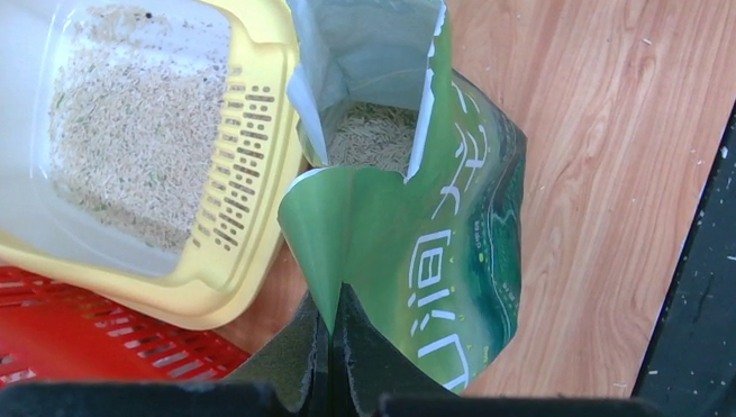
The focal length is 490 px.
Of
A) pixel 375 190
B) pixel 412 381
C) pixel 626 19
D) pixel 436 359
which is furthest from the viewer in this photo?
pixel 626 19

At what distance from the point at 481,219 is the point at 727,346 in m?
0.22

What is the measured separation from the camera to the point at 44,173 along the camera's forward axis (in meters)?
0.52

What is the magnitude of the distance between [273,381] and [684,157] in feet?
1.19

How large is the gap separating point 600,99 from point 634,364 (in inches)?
7.65

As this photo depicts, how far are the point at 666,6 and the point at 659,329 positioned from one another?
8.85 inches

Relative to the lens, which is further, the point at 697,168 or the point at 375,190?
the point at 697,168

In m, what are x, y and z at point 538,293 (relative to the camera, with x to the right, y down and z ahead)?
(0.130, 0.066, 0.378)

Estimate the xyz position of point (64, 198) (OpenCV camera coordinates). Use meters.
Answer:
(-0.336, -0.011, 0.514)

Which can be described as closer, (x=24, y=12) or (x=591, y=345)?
(x=591, y=345)

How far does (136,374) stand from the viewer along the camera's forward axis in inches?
13.11

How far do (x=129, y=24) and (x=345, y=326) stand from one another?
0.49 meters

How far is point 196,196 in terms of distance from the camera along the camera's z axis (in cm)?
46.0

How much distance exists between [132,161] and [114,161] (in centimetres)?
2.4

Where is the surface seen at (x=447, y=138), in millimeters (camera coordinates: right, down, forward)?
(29, -26, 184)

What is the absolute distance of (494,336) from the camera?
247 millimetres

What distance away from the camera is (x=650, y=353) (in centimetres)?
35.9

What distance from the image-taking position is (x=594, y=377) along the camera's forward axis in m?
0.37

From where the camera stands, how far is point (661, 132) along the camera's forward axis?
352 millimetres

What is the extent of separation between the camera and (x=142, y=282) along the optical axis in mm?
360

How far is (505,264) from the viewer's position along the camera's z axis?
0.28 m

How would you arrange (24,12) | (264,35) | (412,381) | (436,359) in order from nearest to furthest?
(412,381), (436,359), (264,35), (24,12)

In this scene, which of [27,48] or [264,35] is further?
[27,48]
